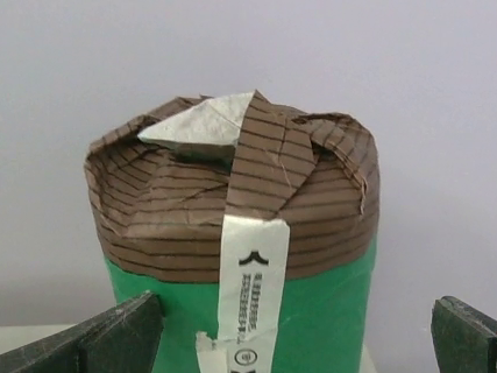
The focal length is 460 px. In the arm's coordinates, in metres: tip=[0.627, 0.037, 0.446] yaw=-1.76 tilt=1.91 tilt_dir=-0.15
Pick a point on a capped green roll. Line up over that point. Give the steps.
Capped green roll: at (245, 322)
Where the gripper would land: (304, 300)
Offset right in the image ≈ -0.018 m
Offset up in the image ≈ -0.008 m
Image right, in the arm's axes = (cos(yaw), sin(yaw)) = (cos(-1.76), sin(-1.76)) = (-0.188, -0.982)
Image up, in the arm's axes = (-sin(yaw), cos(yaw)) = (0.982, -0.188)
Move = offset right · image right + offset up · image up = -0.018 · (-0.188, -0.982) + (-0.008) · (0.982, -0.188) = (-0.004, 0.019) m
New position = tip + move = (0.627, 0.037) + (-0.004, 0.019) = (0.623, 0.056) m
Distance to move = √((-0.004)² + 0.019²) = 0.019 m
Lined up already (within 0.02 m)? 0.019 < 0.02, so yes
